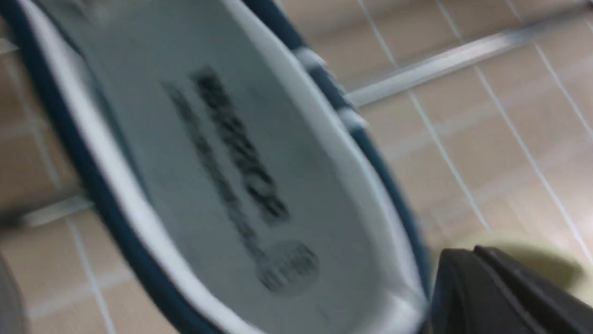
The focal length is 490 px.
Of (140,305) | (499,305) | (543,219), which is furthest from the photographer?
(543,219)

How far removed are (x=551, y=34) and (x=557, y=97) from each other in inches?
1.83

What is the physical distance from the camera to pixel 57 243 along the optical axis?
0.22 metres

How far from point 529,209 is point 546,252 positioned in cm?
2.5

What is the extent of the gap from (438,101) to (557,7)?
0.12 metres

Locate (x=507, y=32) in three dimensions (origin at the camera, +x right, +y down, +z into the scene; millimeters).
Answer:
(135, -86, 317)

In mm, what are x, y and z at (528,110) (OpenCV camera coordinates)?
(140, -34, 300)

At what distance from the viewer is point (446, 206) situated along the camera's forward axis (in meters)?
0.27

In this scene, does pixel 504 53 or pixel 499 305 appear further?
pixel 504 53

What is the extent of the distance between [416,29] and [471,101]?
55mm

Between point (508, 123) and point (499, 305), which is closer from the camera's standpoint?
point (499, 305)

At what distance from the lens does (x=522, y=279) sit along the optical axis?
0.321ft

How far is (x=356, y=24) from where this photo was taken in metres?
0.29

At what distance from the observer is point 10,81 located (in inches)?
9.47

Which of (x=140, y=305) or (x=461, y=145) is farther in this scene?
(x=461, y=145)

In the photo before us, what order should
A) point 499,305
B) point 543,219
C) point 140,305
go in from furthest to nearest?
point 543,219 → point 140,305 → point 499,305

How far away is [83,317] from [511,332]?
7.35 inches

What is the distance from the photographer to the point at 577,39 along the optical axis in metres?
0.33

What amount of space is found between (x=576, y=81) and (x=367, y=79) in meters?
0.14

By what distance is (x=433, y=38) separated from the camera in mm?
303

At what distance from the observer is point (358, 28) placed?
29.3 centimetres

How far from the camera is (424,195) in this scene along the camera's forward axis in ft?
0.87

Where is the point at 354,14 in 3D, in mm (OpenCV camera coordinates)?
(35, -92, 296)
